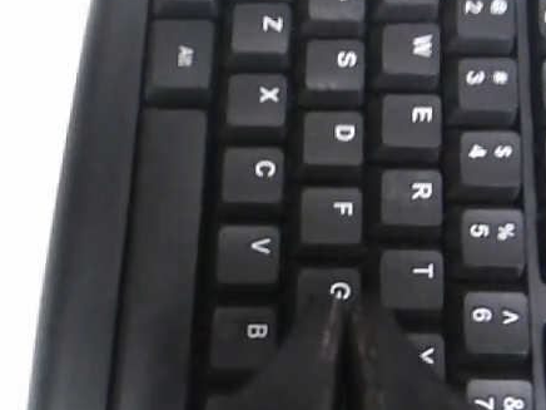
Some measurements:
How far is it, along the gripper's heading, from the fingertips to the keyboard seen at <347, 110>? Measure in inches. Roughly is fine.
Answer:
I'd say 2 in.
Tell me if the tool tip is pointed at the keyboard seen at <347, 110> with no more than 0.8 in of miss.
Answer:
no
